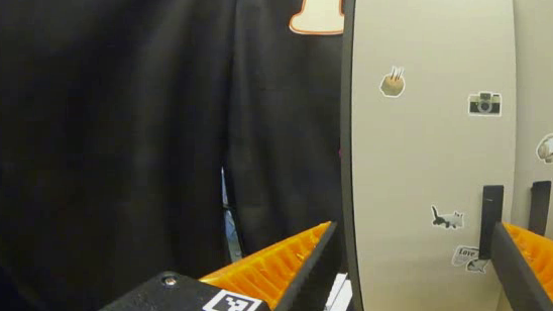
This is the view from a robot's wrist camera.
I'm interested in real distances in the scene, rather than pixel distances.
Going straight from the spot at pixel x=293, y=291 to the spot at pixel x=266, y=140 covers 79.9 cm.
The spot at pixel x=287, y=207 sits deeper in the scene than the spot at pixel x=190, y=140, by 14.6 cm.
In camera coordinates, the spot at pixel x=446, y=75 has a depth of 37.8 cm.
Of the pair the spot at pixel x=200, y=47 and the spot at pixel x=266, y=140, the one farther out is the spot at pixel x=266, y=140.
